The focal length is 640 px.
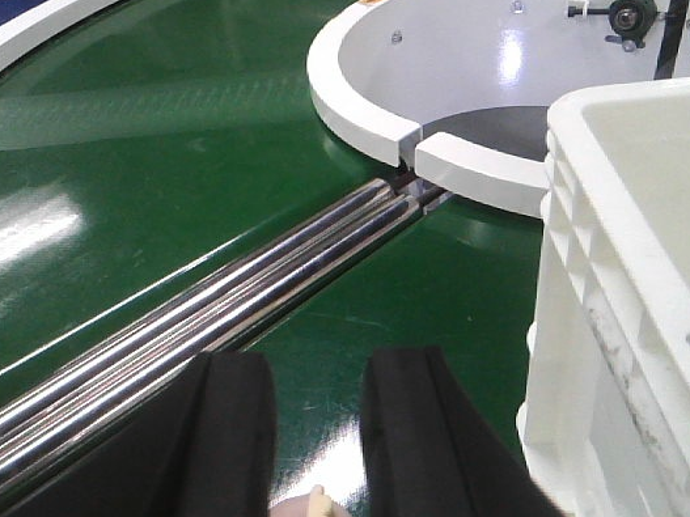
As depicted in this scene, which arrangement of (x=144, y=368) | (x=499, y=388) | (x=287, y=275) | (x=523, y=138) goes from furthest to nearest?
(x=523, y=138) > (x=287, y=275) > (x=144, y=368) > (x=499, y=388)

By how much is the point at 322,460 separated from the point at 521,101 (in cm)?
76.8

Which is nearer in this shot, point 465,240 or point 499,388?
point 499,388

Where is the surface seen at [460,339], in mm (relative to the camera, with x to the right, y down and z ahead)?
(84, 59, 481)

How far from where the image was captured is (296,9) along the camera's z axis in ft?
3.394

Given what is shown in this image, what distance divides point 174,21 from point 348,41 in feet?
1.219

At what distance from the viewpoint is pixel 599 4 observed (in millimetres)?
946

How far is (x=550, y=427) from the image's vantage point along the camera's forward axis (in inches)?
15.31

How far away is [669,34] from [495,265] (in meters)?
0.597

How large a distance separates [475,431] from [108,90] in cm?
88.7

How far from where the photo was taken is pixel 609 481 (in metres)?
0.323

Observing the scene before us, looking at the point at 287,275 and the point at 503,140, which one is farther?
the point at 503,140

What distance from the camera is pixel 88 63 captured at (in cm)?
94.8

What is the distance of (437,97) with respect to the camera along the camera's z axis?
1.006 metres

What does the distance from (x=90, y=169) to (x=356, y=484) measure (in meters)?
0.488

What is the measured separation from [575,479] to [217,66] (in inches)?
28.44

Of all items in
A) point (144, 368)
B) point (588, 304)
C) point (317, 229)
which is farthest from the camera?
point (317, 229)

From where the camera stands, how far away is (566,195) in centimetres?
26.6

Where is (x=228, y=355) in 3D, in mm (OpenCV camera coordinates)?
(-20, 17, 110)

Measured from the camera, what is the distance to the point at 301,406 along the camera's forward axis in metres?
0.448

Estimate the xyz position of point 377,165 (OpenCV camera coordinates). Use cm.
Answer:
(3.3, -9.7, 66.7)

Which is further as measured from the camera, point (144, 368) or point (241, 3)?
point (241, 3)

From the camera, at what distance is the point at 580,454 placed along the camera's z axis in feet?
1.226
